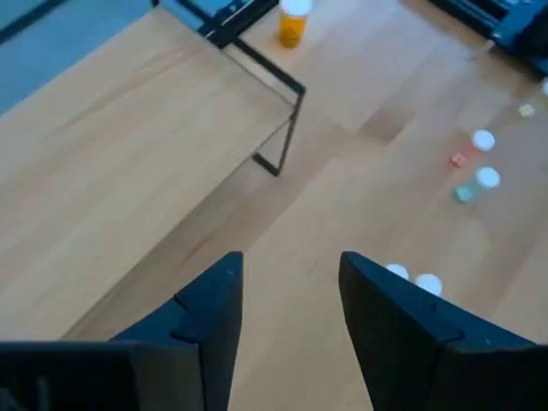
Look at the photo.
From the lens, the spot at (183, 95) is about 0.355 meters away.
The distance between the lens and the spot at (39, 246) is 0.281 meters.
The distance from the camera to the spot at (117, 37) is 0.368 meters.
Between the spot at (182, 185) and the spot at (266, 355), the more distant from the lens is the spot at (266, 355).
